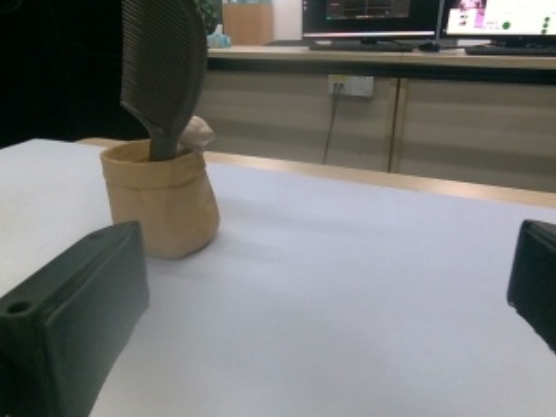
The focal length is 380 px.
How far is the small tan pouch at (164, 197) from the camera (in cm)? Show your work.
Physical size ~ 7.7 cm
Edge pixels: (110, 208), (210, 189)
Size in the image = sqrt((210 - 110)**2 + (208 - 189)**2) = 102 px
Depth = focal length * physical size / size in the image = 380 * 7.7 / 102 = 28.7 cm
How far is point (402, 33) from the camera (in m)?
1.659
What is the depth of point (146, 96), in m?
0.229
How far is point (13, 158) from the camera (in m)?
0.525
